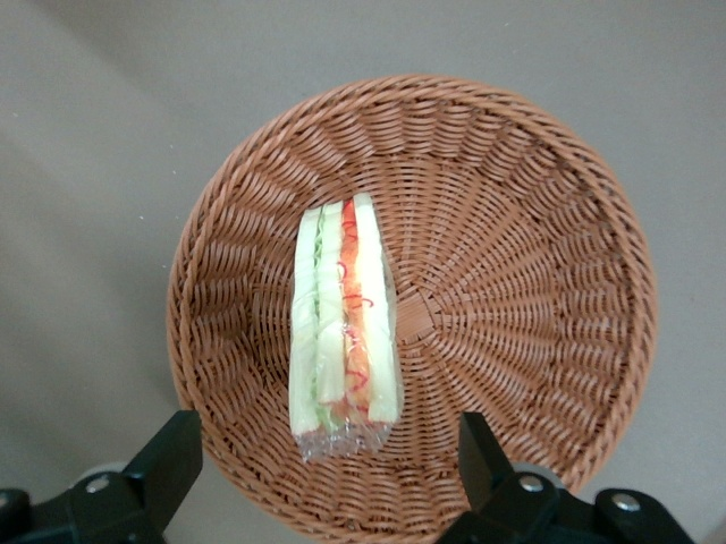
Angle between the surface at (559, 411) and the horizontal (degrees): 58
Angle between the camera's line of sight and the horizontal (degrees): 85
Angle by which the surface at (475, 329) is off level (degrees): 3
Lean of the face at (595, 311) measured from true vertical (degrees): 32
